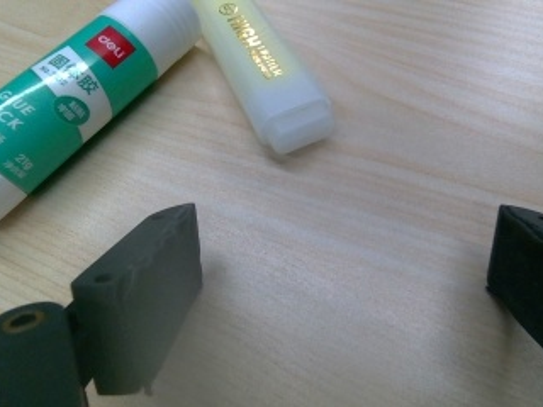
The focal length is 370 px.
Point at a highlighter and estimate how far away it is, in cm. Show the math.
Pixel: (268, 80)
Opposite edges: (229, 85), (291, 53)
Size in pixels = sqrt((291 - 229)^2 + (85 - 53)^2) = 70 px
Real size ≈ 2.4 cm
Distance = focal length * real size / size in pixels = 370 * 2.4 / 70 = 12.7 cm
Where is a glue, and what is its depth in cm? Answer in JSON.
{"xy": [56, 102], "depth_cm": 10.6}
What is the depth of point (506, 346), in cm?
9.5
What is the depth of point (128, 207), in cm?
11.4
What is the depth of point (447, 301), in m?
0.100
